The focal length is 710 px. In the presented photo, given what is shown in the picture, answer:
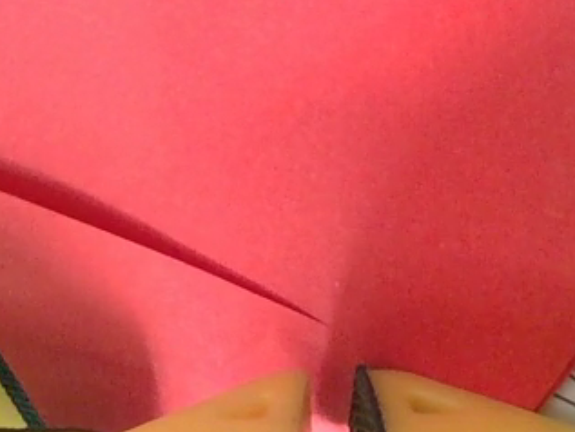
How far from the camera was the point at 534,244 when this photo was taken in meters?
0.07

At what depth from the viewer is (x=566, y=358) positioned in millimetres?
73

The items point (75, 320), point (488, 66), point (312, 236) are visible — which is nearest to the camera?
point (488, 66)

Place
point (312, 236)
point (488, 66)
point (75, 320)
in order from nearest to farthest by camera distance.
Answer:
point (488, 66) < point (312, 236) < point (75, 320)

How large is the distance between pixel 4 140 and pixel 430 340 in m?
0.06

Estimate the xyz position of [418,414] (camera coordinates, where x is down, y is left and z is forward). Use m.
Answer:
(0.021, -0.014, 0.078)

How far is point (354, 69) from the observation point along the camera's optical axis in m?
0.07

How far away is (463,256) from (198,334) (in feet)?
0.14

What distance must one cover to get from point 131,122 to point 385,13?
0.04m

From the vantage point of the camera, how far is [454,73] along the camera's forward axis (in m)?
0.07

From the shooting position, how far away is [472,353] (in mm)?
80

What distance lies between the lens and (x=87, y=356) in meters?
0.11

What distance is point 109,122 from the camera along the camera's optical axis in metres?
0.09

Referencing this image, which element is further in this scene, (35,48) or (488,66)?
(35,48)

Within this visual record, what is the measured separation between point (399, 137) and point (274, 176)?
18 millimetres

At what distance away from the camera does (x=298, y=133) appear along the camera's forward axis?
0.08m

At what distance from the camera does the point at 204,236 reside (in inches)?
3.71

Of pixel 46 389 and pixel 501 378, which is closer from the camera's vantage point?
pixel 501 378

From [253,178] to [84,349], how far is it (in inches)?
1.64

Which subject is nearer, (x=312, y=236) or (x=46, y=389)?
(x=312, y=236)

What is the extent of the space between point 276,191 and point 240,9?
22 mm

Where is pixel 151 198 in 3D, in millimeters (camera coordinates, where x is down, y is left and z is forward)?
(-2, 18, 95)

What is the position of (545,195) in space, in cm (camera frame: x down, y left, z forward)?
(-0.2, -2.5, 6.7)
